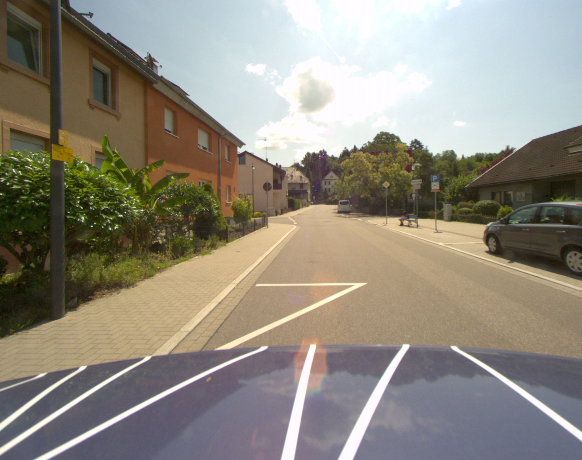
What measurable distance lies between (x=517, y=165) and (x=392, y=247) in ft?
63.9

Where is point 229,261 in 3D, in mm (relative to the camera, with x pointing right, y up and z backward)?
(-1757, -881, -8320)

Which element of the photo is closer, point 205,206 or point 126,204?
point 126,204

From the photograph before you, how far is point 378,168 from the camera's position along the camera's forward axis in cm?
3912

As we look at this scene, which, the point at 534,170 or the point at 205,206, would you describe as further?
the point at 534,170

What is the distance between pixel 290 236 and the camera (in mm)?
15154

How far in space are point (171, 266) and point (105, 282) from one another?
2272mm

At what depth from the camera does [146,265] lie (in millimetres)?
7325

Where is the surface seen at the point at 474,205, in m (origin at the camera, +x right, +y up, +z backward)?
(14.95, 1.95, -21.02)

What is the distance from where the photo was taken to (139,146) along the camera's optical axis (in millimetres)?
10910

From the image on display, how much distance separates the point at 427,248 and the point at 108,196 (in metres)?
10.1

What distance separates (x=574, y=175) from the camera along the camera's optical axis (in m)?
14.0

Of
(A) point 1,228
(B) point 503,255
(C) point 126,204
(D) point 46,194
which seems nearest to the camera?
(A) point 1,228

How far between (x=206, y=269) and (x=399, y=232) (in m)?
12.4

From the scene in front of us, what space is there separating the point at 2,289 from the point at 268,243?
763 centimetres

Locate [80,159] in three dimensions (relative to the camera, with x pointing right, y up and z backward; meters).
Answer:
(-6.10, 2.10, -8.44)

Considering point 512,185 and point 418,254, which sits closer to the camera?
point 418,254

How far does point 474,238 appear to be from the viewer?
1220cm

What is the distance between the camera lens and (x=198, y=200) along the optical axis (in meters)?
9.55

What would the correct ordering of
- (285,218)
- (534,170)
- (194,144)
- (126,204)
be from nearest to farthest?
(126,204), (194,144), (534,170), (285,218)

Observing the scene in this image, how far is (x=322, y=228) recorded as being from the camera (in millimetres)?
19148

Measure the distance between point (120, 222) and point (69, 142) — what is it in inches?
198

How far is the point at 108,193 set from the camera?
16.3 feet
